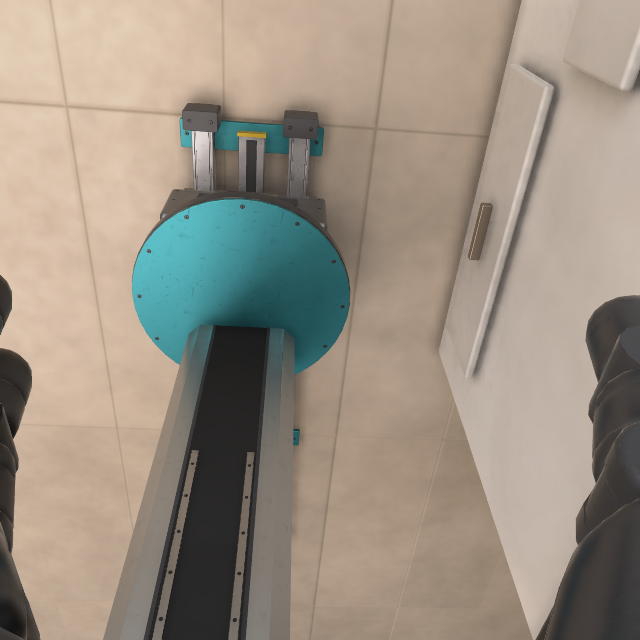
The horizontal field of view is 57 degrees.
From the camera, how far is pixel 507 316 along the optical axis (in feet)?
3.57

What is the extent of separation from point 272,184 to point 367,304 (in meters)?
0.39

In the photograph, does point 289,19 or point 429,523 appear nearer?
point 289,19

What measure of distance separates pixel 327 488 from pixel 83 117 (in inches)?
49.80

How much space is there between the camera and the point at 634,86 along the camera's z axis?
71.9cm

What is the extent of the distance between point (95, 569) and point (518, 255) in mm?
1828

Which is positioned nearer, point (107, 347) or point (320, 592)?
point (107, 347)

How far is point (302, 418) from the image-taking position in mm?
1687

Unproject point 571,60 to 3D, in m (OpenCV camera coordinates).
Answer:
(0.361, -0.372, 0.837)

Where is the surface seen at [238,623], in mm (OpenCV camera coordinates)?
(-96, 357, 687)

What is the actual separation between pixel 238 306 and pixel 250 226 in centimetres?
17.8

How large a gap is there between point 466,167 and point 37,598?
6.931 ft

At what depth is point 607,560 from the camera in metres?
0.07

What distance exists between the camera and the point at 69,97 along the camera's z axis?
1.18m

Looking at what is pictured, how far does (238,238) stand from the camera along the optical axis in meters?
1.09

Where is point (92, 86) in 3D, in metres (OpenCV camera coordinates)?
(-0.457, -0.469, 1.172)

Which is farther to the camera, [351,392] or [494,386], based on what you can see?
[351,392]

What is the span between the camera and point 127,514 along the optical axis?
1.90 meters

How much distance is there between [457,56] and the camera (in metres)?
1.16

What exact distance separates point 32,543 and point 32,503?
21.1 centimetres

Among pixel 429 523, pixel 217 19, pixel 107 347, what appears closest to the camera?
pixel 217 19

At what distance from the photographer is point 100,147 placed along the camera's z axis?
124.0 cm

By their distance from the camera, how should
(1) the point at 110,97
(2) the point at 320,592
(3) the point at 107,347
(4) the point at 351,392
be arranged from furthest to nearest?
(2) the point at 320,592 → (4) the point at 351,392 → (3) the point at 107,347 → (1) the point at 110,97
